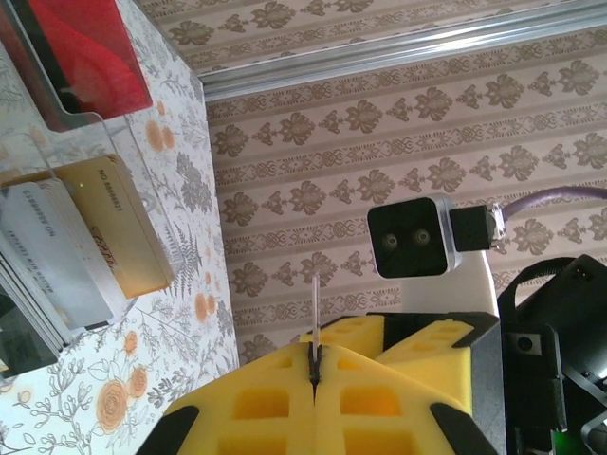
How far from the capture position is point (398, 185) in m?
0.71

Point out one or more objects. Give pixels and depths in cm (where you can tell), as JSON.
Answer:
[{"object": "clear tray", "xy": [95, 133]}, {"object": "tan card", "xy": [114, 227], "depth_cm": 20.6}]

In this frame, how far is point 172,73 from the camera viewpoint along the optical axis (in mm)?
549

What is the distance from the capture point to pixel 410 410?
65mm

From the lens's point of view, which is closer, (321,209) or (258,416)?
(258,416)

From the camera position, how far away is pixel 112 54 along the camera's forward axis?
195 mm

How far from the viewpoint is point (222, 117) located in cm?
76.0

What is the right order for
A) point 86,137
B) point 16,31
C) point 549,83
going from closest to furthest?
point 16,31, point 86,137, point 549,83

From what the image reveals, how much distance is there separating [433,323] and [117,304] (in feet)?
0.57

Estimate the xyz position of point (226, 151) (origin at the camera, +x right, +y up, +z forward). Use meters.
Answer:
(-0.164, 0.157, 0.753)

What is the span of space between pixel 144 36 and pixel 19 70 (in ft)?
1.14

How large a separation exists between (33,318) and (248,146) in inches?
23.85

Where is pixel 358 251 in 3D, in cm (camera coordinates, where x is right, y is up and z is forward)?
(9.9, -4.5, 70.6)

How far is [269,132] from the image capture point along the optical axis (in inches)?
29.33

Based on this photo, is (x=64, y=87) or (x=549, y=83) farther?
(x=549, y=83)

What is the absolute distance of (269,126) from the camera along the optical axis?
2.447ft

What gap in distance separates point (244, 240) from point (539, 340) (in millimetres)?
618

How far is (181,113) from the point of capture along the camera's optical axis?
1.849ft
